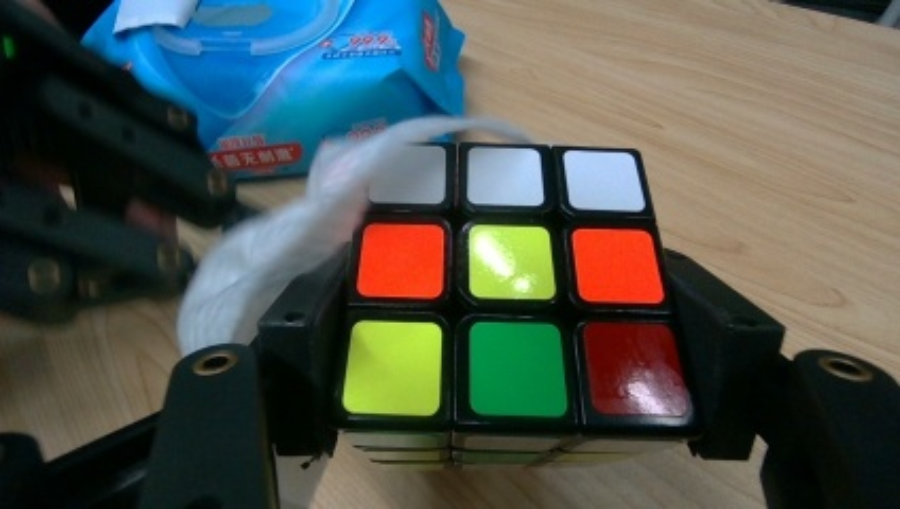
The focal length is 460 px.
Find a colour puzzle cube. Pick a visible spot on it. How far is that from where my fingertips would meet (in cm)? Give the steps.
Where the fingertips would meet: pixel (485, 281), depth: about 11.2 cm
Colour puzzle cube: pixel (510, 365), depth: about 7.5 cm
Forward = object depth - fingertip depth = 7.5 - 11.2 = -3.7 cm
Right of the fingertips: about 0.1 cm
Down from the fingertips: about 1.2 cm
Distance = sqrt(forward^2 + right^2 + down^2) = sqrt((-3.7)^2 + 0.1^2 + 1.2^2) = 3.9 cm
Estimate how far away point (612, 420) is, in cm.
7.1
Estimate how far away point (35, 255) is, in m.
0.097
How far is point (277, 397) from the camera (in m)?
0.070
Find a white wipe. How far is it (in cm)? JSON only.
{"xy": [279, 244], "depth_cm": 8.6}
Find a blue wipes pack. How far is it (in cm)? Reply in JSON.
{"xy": [296, 73], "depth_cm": 22.9}
